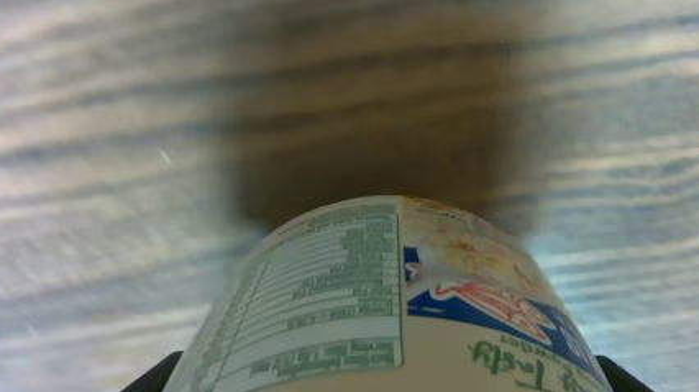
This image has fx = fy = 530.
What's the distance from my viewpoint to the surface at (497, 76)? (Unit: mm) A rough figure will do. Write numbers in words.
one hundred four millimetres
what's the gap in depth from the surface at (187, 364) to the surface at (599, 204)
(Unit: mm) A rough figure will do. Write numbers in words.
thirty-six millimetres
Less than 100 millimetres from the camera: is that where the surface at (370, 335) is?
yes
How far off is the surface at (187, 364) from the surface at (370, 335)? (Unit: mm) A rough figure will do. Write numbers in words.
twenty-eight millimetres
Are the camera and the surface at (361, 320) more than 30 millimetres apart?
yes
Which is further into the scene, the surface at (378, 309) or the surface at (202, 297)?
the surface at (202, 297)
Checking: how far is the surface at (361, 320) from the surface at (497, 76)? (Unit: mm) A rough figure will do. Write numbers in words.
sixty-one millimetres
I need the actual distance from the surface at (599, 204) to the surface at (202, 297), not the on-screen one. (Unit: mm) A rough figure will do. Write numbers in words.
ninety-five millimetres
